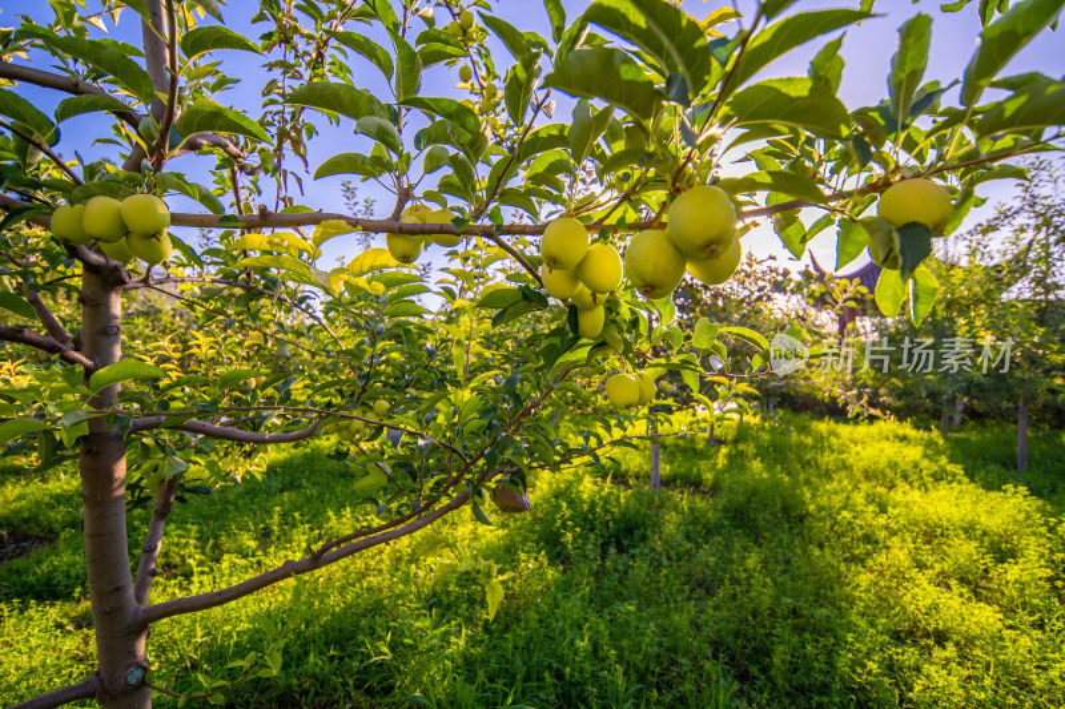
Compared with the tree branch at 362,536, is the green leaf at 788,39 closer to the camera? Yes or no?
yes
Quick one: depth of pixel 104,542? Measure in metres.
0.849 metres
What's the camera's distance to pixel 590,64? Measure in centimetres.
44.5 centimetres
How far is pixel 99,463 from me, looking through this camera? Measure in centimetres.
83.3 centimetres
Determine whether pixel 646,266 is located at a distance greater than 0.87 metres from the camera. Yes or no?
no
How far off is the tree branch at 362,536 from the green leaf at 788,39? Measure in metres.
0.909 metres
